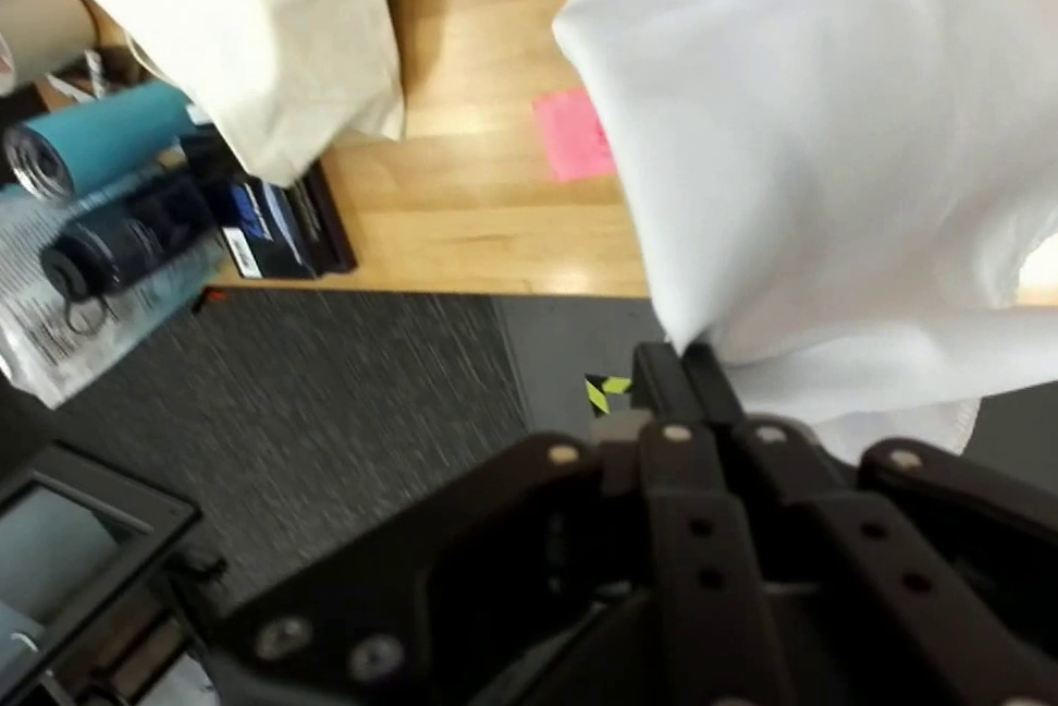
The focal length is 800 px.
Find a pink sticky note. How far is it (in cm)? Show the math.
Location: (567, 121)
Opposite edges: (561, 92), (585, 177)
Size in pixels = sqrt((585 - 561)^2 + (177 - 92)^2) = 88 px
True size ≈ 7.6 cm
Distance = focal length * true size / size in pixels = 800 * 7.6 / 88 = 69.1 cm
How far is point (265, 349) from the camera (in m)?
2.505
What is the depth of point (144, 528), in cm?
327.7
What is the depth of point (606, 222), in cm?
72.8
